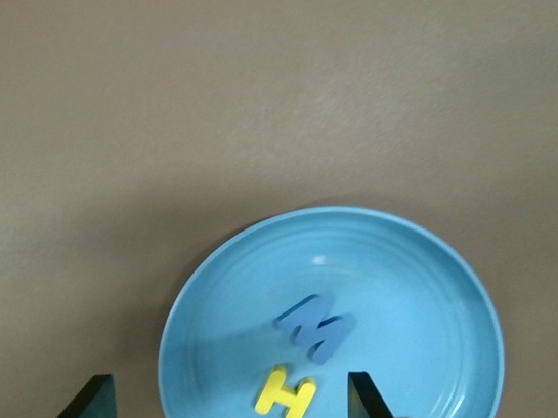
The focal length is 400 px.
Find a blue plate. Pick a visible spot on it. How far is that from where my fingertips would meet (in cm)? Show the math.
Where the fingertips would meet: pixel (231, 378), depth ≈ 16.4 cm
Blue plate: pixel (419, 295), depth ≈ 23.7 cm
Forward = object depth - fingertip depth = 23.7 - 16.4 = 7.3 cm
Right of the fingertips ≈ 10.8 cm
Down from the fingertips ≈ -2.3 cm
Total distance = √(forward² + right² + down²) = √(7.3² + 10.8² + (-2.3)²) = 13.2 cm
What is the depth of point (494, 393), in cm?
22.5
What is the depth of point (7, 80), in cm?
22.7
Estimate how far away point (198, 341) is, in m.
0.239
